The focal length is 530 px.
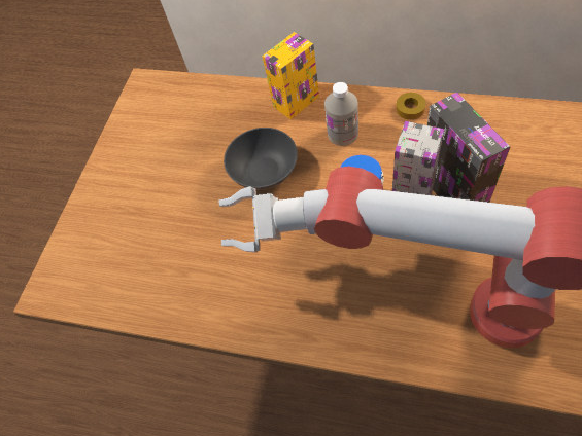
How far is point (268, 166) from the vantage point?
1.167 metres

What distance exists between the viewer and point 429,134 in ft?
2.936

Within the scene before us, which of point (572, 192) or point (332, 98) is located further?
point (332, 98)

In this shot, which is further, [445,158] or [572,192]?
[445,158]

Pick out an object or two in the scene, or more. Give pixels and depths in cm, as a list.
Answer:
- bottle (341, 115): 108.7 cm
- bowl (261, 157): 118.0 cm
- box (466, 151): 88.6 cm

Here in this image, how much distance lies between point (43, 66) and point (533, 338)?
250.8cm

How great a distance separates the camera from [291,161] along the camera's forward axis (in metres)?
1.142

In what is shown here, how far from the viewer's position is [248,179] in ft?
3.785

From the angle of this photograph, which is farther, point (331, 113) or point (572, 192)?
point (331, 113)

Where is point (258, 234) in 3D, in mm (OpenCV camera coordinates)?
(-55, 28, 891)

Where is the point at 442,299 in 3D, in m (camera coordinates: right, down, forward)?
(0.278, 0.150, 0.971)

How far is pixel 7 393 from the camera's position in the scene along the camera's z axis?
1778 mm

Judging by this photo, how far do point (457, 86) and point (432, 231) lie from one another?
2.998 feet

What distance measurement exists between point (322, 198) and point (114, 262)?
1.612ft

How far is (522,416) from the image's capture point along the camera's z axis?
5.069ft

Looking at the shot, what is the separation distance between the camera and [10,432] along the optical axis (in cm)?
171.3

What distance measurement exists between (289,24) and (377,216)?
858 mm

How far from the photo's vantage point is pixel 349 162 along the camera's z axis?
101.2 centimetres
